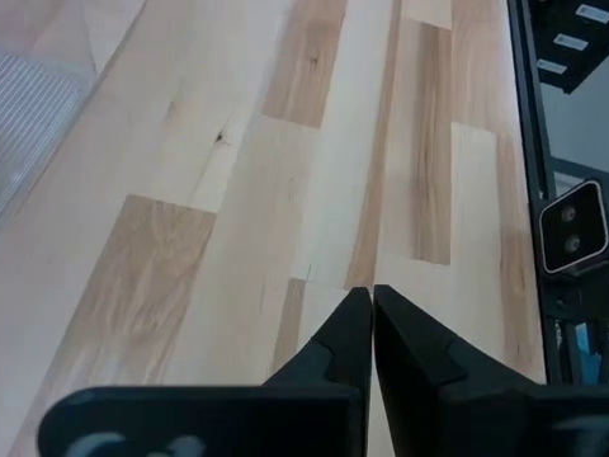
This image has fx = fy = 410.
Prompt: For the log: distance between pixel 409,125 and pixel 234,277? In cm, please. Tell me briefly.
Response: 15.7 cm or so.

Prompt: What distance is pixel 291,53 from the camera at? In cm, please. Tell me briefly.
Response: 28.6 cm.

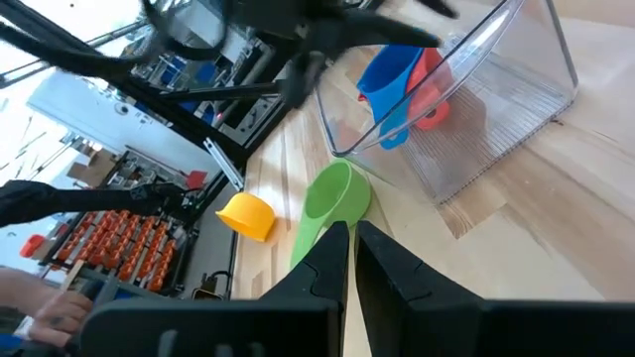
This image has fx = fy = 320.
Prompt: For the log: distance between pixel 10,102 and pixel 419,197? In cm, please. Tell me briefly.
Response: 493.2 cm or so.

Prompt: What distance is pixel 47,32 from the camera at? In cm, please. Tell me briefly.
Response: 59.1 cm.

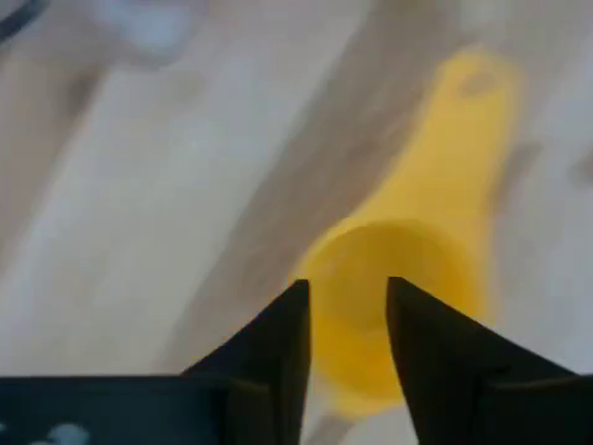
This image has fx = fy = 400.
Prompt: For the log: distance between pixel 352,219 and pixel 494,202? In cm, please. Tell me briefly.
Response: 6.7 cm or so.

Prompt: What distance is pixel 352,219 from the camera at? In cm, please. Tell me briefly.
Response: 18.7 cm.

